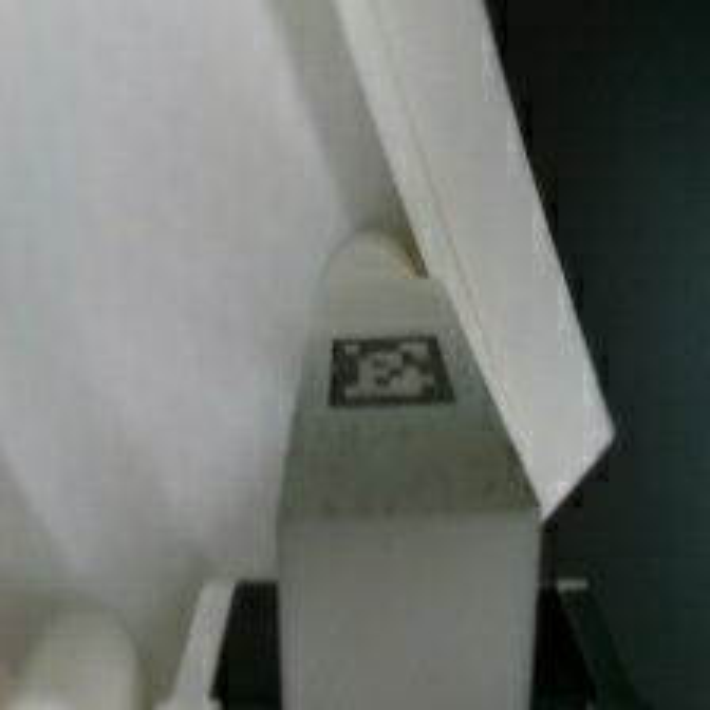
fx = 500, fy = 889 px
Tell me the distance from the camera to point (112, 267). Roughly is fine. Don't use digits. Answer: Six inches.
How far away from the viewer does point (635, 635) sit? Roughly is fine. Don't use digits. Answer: Seven inches.
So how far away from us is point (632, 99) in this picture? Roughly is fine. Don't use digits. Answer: Six inches.
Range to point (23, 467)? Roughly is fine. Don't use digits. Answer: Six inches.
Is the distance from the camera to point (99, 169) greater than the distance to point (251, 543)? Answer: Nope.
